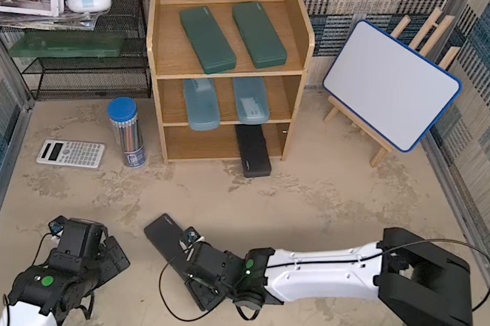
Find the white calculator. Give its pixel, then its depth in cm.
(51, 152), 108.4 cm
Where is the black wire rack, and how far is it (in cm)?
(69, 77), 121.1 cm
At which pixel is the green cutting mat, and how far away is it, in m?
(40, 44), 1.002 m
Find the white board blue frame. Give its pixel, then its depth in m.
(409, 94), 0.892 m
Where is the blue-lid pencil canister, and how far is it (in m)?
(123, 112), 0.933 m
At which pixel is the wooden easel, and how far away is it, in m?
(426, 38), 0.914 m
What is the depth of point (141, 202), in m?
1.005
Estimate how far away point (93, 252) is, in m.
0.644
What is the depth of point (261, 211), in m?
0.992
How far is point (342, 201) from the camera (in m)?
1.000
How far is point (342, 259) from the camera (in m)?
0.528
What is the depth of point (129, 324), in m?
0.828
